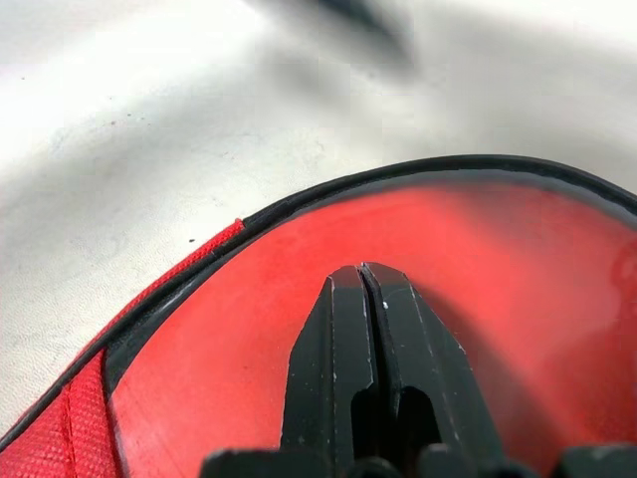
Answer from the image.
### Does the spot at pixel (143, 180) lie farther from the camera than the spot at pixel (532, 242)? Return a boolean.
true

### In three-dimensional space, how far apart are the spot at pixel (115, 248) and the spot at pixel (252, 425)? Roughly is fine. Use a full sentence.
A string stretched from the spot at pixel (115, 248) to the spot at pixel (252, 425) would measure 3 inches.

### How far away does the spot at pixel (234, 135) sit from the point where this was shot? Roughly is fine. Use a full sentence.
Looking through the camera, the spot at pixel (234, 135) is about 7 inches away.

### The spot at pixel (252, 425) and the spot at pixel (18, 248): which is further from the camera? Use a full sentence.
From the camera's viewpoint, the farther of the spot at pixel (252, 425) and the spot at pixel (18, 248) is the spot at pixel (18, 248).

### Where along the depth axis is the spot at pixel (115, 248), counting from the camera? Roughly is fine. Use a full sentence.
The distance between the camera and the spot at pixel (115, 248) comes out to 6 inches.

### distance the spot at pixel (545, 224) and the spot at pixel (234, 135)
Roughly is fine. Use a full sentence.
The actual distance between the spot at pixel (545, 224) and the spot at pixel (234, 135) is close to 5 inches.

### Judging from the image, how far is the spot at pixel (532, 242) from the spot at pixel (18, 248)? Roughly is fine. Use a full sentence.
Going straight from the spot at pixel (532, 242) to the spot at pixel (18, 248) covers 7 inches.

### Please tell me the depth of the spot at pixel (545, 224) as seen from the camera. Roughly is fine. Use a full sentence.
Measured from the camera, the spot at pixel (545, 224) is 5 inches away.

